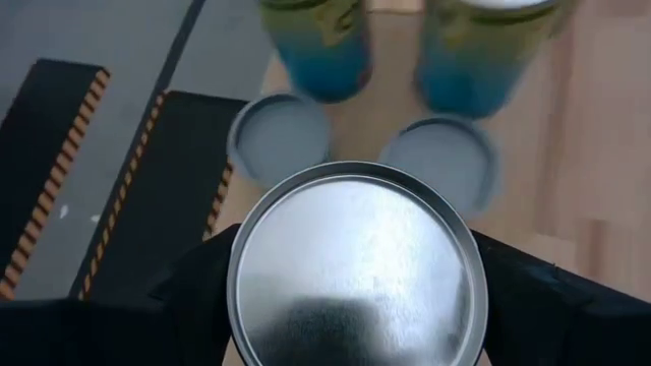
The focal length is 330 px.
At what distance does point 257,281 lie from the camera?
9.0cm

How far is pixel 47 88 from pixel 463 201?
215.2cm

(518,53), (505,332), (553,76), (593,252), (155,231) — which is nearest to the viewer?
(505,332)

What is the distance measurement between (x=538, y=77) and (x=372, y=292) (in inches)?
15.22

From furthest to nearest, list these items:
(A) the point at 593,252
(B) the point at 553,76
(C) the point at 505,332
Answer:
(B) the point at 553,76, (A) the point at 593,252, (C) the point at 505,332

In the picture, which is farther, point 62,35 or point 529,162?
point 62,35

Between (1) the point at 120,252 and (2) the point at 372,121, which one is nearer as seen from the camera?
(2) the point at 372,121

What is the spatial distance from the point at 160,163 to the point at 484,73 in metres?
1.42

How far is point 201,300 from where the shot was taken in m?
0.07

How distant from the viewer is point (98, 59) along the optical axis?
1.65 m

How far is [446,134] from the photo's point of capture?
0.19 metres

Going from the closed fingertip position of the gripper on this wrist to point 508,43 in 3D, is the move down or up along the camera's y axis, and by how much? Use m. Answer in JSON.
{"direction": "up", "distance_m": 0.083}

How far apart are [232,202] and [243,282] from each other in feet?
0.49

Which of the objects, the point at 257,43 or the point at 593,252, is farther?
the point at 257,43

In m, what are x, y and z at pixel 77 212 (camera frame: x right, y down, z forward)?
(-1.094, 0.117, 1.425)

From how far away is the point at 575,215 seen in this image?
324 millimetres

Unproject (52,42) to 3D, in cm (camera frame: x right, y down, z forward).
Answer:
(-146.4, -76.6, 173.2)

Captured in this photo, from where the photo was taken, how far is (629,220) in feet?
1.03

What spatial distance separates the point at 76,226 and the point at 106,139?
404 mm

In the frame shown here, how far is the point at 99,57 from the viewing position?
164.9 cm

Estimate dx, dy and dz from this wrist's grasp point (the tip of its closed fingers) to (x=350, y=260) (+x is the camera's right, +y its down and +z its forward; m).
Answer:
(-0.004, 0.002, -0.016)

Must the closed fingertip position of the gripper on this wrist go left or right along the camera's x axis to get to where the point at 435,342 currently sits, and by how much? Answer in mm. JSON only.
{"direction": "right", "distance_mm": 18}

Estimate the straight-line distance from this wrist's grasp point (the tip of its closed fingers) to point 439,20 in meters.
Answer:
0.12

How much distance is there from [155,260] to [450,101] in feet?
4.22

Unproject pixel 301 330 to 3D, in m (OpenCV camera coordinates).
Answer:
(-0.007, 0.038, 0.087)

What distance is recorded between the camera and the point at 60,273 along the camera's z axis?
1358 millimetres

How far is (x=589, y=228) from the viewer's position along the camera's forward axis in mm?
319
